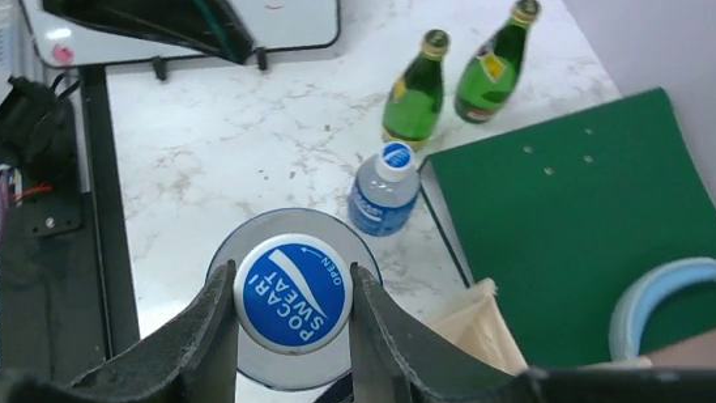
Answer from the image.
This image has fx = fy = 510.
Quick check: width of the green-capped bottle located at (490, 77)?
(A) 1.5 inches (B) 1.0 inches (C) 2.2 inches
(C)
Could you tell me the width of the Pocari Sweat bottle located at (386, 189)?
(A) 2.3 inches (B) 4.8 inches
(A)
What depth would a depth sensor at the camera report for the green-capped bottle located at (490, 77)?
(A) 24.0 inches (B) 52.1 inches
(A)
